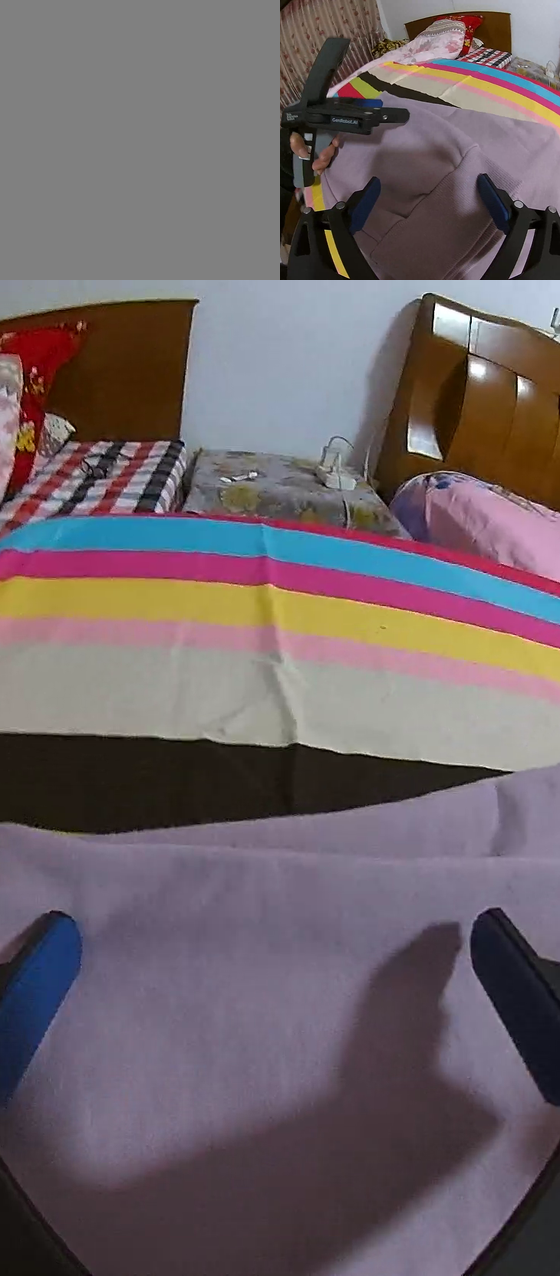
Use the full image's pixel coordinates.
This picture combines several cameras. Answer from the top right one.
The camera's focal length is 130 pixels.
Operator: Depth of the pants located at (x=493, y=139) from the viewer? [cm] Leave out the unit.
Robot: 13.5
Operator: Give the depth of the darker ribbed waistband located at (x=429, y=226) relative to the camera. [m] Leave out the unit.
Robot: 0.090
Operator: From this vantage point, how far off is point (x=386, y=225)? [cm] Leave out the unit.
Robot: 10.2
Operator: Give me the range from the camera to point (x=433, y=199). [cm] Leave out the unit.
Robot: 10.2
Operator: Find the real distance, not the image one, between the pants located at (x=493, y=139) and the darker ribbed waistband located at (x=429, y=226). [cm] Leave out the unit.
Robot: 11.3
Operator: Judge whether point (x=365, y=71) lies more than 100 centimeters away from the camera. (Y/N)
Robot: N
